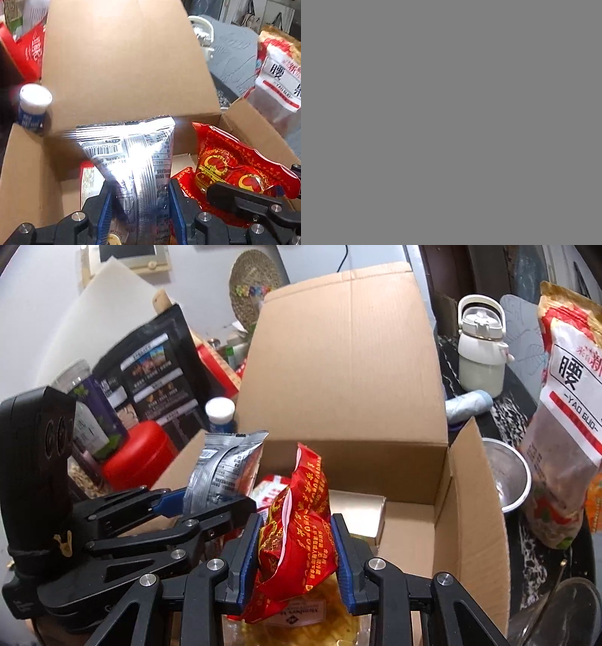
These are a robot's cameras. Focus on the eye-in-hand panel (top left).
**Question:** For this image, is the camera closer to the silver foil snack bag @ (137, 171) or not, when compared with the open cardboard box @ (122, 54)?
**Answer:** Yes.

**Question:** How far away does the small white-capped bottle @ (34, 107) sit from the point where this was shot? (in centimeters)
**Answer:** 13.8 cm.

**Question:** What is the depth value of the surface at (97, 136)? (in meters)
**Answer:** About 0.106 m from the camera.

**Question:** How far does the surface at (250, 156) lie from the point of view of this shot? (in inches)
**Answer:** The camera is 4.4 in from the surface at (250, 156).

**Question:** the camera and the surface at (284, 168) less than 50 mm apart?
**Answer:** No.

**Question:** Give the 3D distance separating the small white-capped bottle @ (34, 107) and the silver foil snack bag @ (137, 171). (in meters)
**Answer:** Roughly 0.113 m in a straight line.

